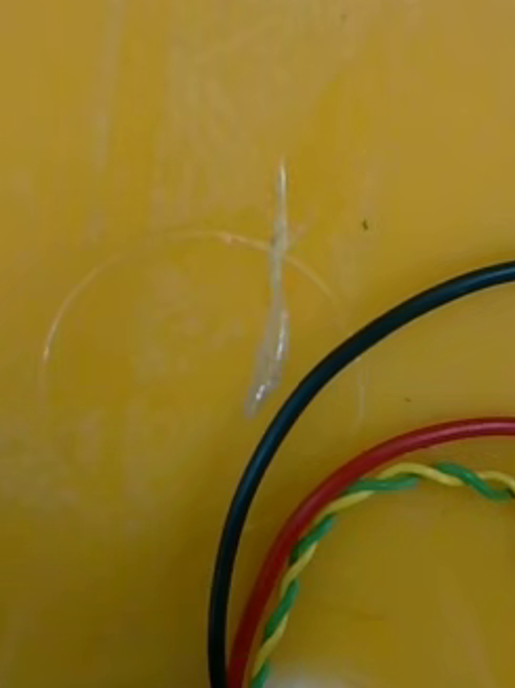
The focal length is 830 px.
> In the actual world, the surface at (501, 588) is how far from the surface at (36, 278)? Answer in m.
About 0.059 m.
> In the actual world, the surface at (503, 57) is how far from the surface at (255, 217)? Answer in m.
About 0.026 m.
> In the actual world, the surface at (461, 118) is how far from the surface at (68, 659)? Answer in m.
About 0.070 m.
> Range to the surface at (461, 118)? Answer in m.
About 0.077 m.
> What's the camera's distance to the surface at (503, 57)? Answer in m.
About 0.075 m.
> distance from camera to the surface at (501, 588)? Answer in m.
About 0.091 m.
